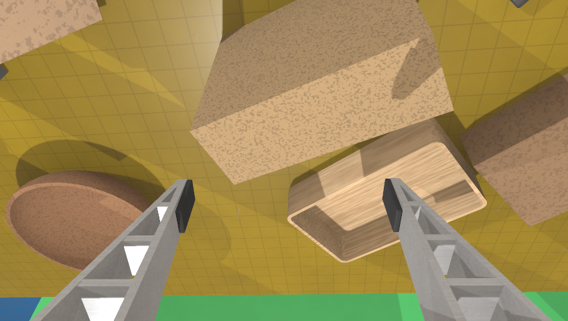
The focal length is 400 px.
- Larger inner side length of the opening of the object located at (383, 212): 0.129 m
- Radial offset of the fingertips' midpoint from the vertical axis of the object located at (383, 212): 0.152 m
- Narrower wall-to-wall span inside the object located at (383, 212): 0.078 m
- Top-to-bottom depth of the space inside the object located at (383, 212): 0.028 m
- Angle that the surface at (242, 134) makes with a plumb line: 90°
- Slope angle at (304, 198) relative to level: 90°
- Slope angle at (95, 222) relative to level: 0°
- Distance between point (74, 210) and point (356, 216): 0.261 m
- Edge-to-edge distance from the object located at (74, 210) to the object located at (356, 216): 0.110 m
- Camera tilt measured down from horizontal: 47°
